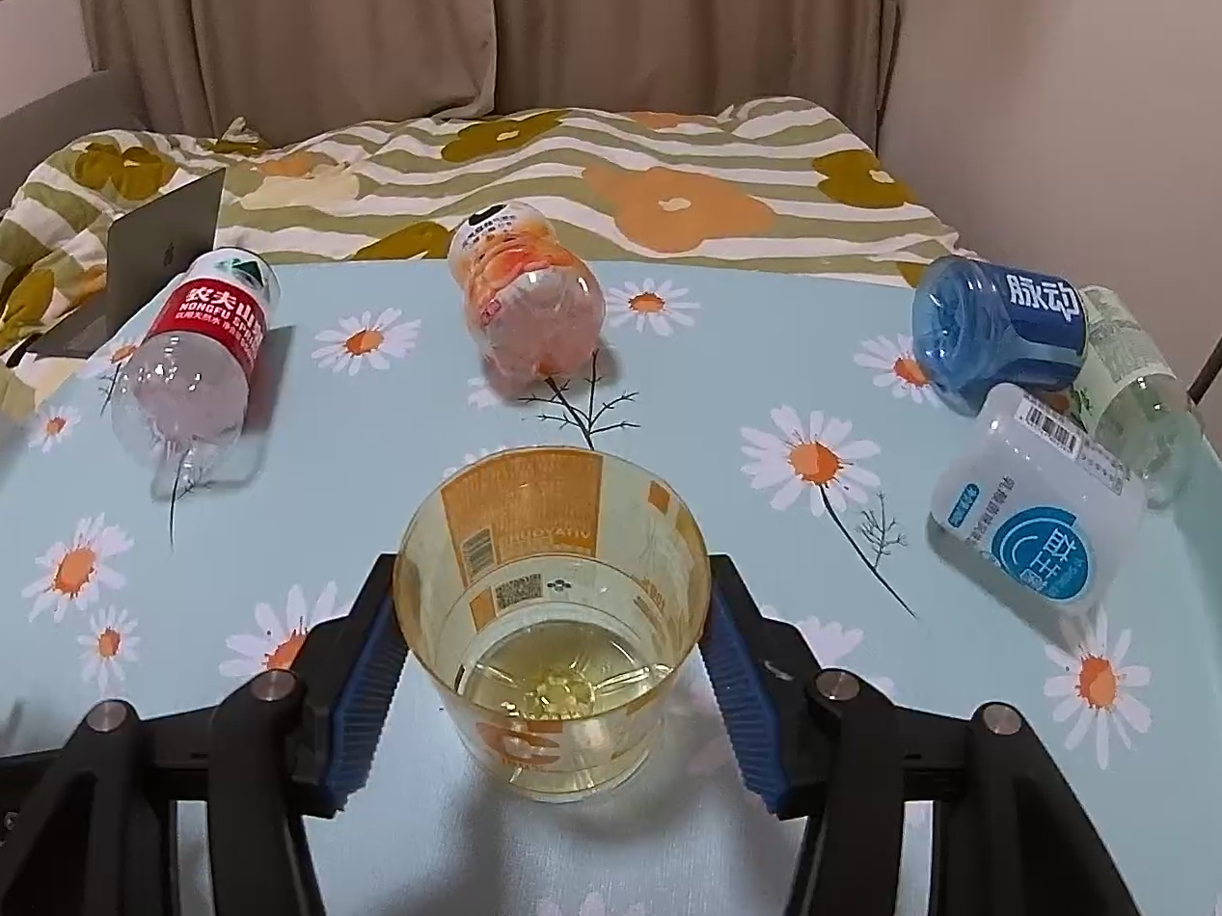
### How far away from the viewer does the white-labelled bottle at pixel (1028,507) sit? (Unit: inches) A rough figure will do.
6 in

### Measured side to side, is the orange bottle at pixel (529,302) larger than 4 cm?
yep

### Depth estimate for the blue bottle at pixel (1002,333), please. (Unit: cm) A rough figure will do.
21 cm

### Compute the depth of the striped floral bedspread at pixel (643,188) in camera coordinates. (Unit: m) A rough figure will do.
0.87 m

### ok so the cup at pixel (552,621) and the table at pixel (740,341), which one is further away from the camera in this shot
the table

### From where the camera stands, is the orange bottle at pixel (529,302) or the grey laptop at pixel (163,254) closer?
the orange bottle

